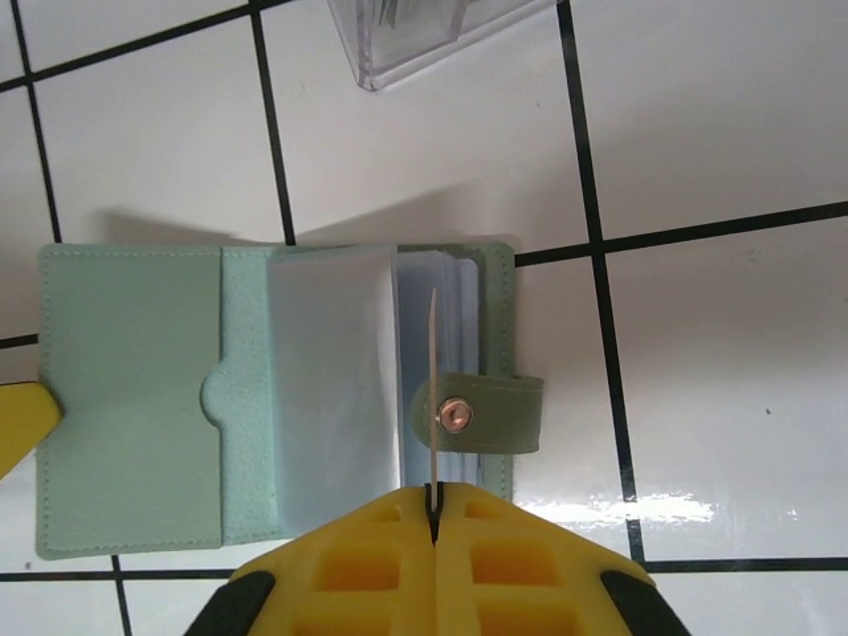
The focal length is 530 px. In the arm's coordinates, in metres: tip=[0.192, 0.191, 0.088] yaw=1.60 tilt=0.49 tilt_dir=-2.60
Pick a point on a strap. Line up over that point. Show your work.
Strap: at (505, 424)
Spot straight below the gripper: (480, 444)
Offset right in the image ≈ 0.006 m
Offset up in the image ≈ 0.004 m
Image right, in the arm's axes = (cos(yaw), sin(yaw)) = (cos(1.60), sin(1.60)) = (-0.029, 1.000)
Image up, in the arm's axes = (-sin(yaw), cos(yaw)) = (-1.000, -0.029)
Move = offset right × image right + offset up × image up = 0.006 × (-0.029, 1.000) + 0.004 × (-1.000, -0.029) = (-0.004, 0.006) m
Target = tip + move = (0.192, 0.191) + (-0.004, 0.006) = (0.188, 0.197) m
Length of the move = √((-0.004)² + 0.006²) = 0.007 m
Lined up before moving (within 0.02 m)? 0.007 < 0.02, so yes
